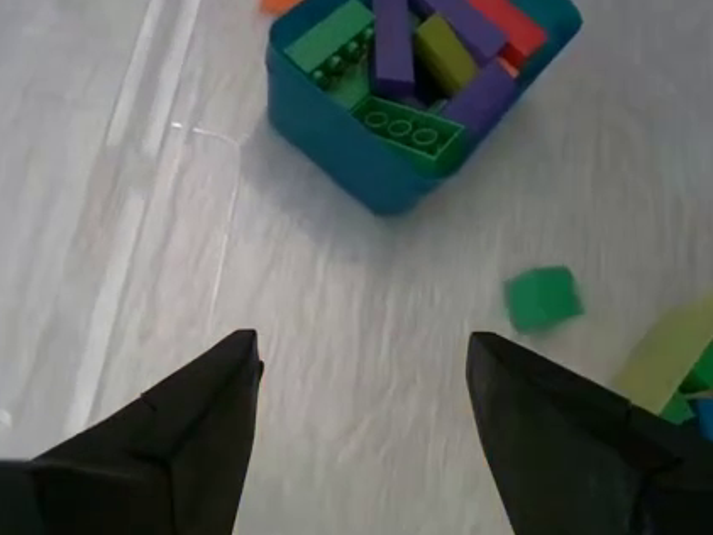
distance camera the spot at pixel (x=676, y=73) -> 0.49 meters
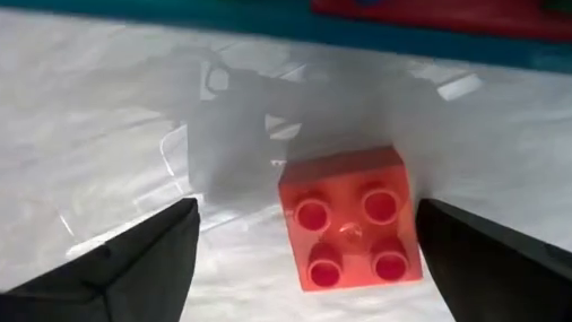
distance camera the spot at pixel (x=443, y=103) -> 0.11 meters
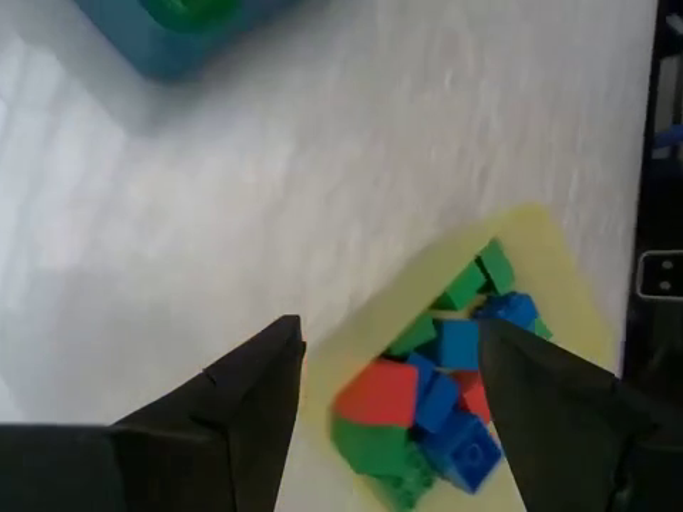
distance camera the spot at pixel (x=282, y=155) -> 0.27 meters
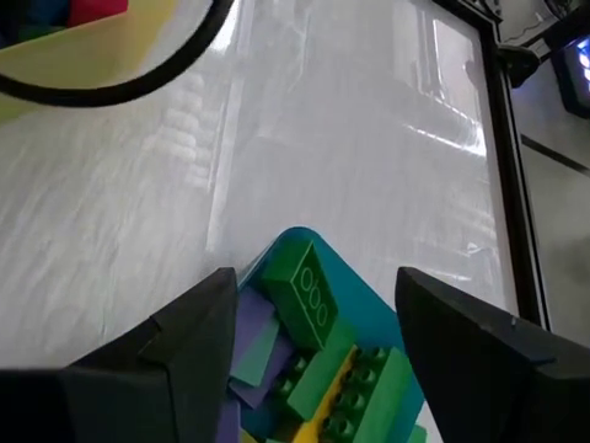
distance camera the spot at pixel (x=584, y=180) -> 2.72 meters
